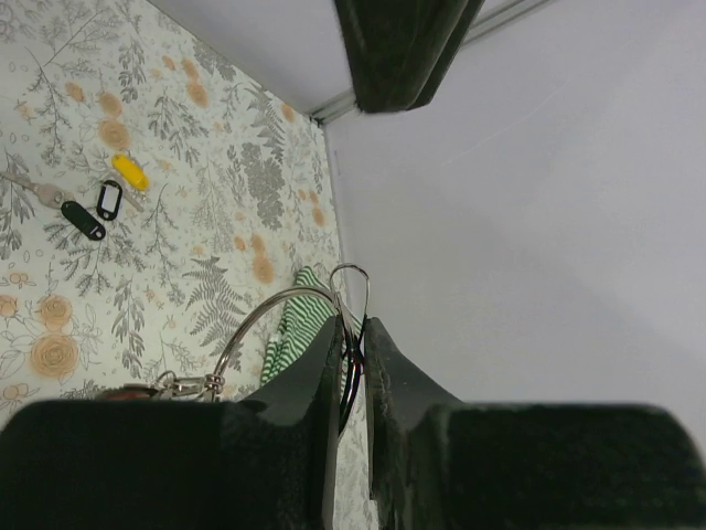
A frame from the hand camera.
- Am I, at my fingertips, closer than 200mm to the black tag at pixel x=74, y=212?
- no
